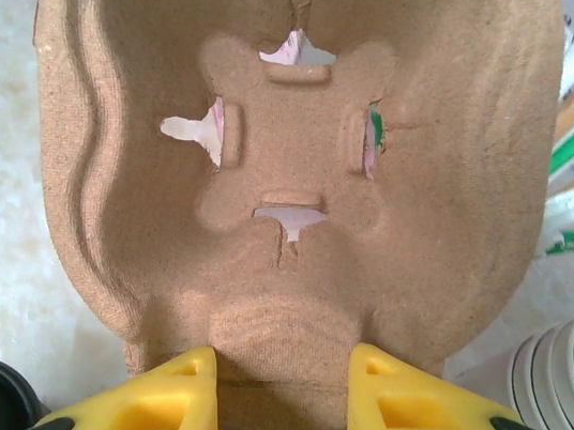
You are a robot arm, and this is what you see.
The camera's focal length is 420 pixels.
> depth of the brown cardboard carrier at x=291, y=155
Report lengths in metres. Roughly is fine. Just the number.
0.12
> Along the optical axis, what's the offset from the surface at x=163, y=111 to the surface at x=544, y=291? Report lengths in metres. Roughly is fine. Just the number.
0.32
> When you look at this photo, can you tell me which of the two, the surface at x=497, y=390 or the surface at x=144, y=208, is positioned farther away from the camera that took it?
surface at x=497, y=390
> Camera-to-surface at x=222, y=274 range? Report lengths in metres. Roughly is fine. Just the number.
0.10
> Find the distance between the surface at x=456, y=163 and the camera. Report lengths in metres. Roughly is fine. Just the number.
0.09
